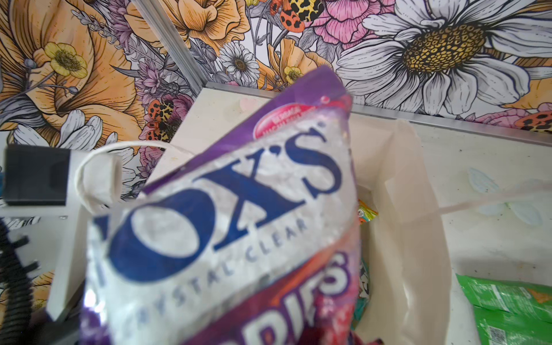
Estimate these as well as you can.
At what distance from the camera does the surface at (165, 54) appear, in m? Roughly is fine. 0.57 m.
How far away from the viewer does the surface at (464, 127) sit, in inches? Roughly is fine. The surface at (464, 127) sits about 16 in away.
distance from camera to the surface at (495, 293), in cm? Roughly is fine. Maybe 26 cm.
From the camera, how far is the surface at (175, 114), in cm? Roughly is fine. Estimated at 65 cm.
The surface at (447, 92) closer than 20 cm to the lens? No
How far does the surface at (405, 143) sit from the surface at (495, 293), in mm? The distance is about 282 mm.
